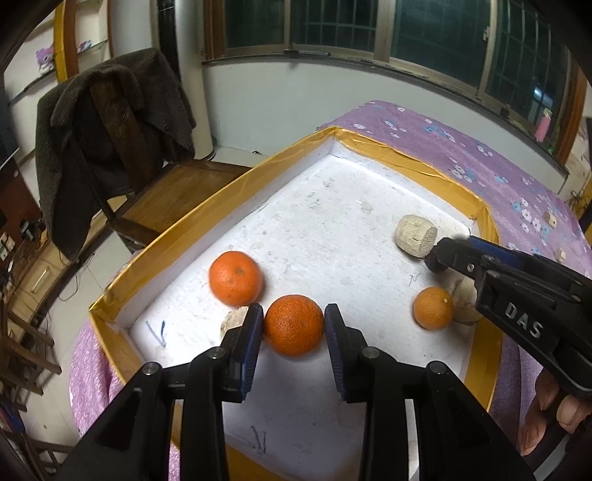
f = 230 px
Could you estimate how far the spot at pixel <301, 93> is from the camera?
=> 117.9 cm.
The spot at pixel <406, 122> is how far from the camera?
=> 42.6 cm.
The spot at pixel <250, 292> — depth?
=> 12.9 cm.
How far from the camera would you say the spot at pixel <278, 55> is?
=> 102.9 cm.
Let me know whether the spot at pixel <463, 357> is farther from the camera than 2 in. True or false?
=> True.
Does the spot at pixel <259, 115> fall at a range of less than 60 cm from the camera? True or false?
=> False.
